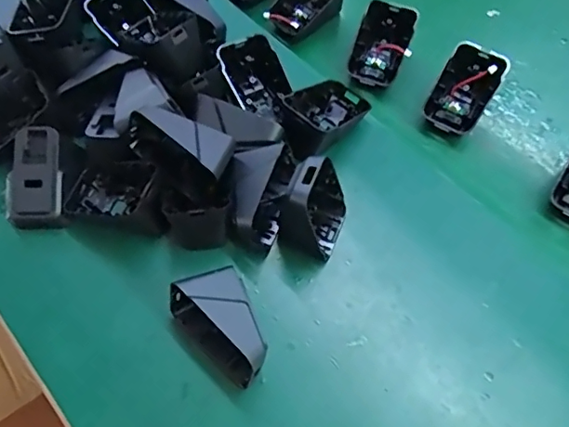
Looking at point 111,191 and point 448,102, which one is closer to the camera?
point 111,191

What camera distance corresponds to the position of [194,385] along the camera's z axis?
310 millimetres

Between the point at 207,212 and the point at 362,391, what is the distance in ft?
0.469

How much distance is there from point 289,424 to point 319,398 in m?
0.023

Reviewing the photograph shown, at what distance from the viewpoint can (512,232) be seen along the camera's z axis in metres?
0.370

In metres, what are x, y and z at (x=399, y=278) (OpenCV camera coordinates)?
(0.075, 0.042, 0.339)

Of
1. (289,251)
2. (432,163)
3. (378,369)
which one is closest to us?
(378,369)

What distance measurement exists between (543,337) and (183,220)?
0.778ft

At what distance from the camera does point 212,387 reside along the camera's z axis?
0.310 m

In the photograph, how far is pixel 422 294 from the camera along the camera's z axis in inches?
13.12

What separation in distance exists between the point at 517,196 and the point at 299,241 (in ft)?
0.560

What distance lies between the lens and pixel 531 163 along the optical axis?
1.313ft

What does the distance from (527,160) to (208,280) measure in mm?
266

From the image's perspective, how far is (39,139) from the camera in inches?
14.09

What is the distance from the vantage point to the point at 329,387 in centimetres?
30.9

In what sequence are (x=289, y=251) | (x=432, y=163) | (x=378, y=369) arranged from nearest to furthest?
(x=378, y=369)
(x=289, y=251)
(x=432, y=163)

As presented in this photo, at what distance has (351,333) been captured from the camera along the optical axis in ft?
1.062

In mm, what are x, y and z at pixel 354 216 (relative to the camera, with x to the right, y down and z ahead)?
(49, 2, 362)

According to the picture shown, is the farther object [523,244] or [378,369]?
[523,244]

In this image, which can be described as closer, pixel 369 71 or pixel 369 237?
pixel 369 237

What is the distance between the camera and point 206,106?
355mm

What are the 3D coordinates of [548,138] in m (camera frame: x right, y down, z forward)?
(0.210, -0.060, 0.411)

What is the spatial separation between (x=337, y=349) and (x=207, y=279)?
3.61 inches
